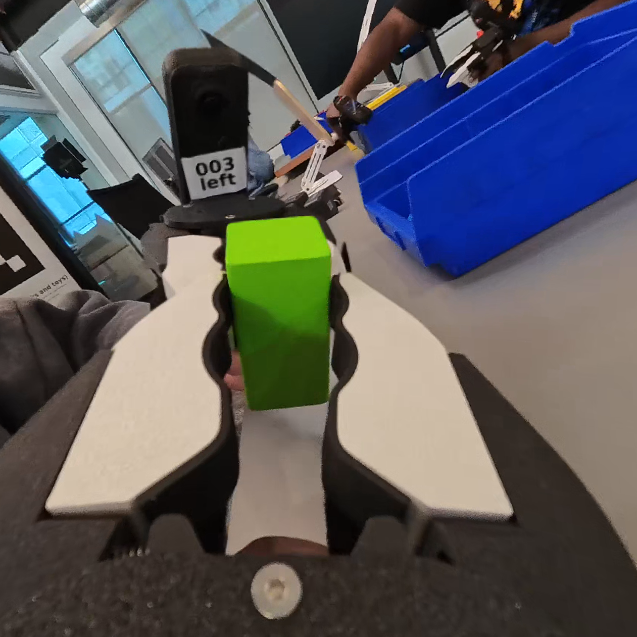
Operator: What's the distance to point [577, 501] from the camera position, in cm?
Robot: Roughly 6.8 centimetres
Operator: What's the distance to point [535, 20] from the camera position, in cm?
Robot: Roughly 104.6 centimetres
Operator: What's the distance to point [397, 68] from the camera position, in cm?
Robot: Roughly 361.4 centimetres
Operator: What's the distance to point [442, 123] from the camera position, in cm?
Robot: Roughly 49.1 centimetres
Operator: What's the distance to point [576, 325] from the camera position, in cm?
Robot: Roughly 25.7 centimetres
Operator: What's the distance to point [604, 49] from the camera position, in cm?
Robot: Roughly 45.4 centimetres
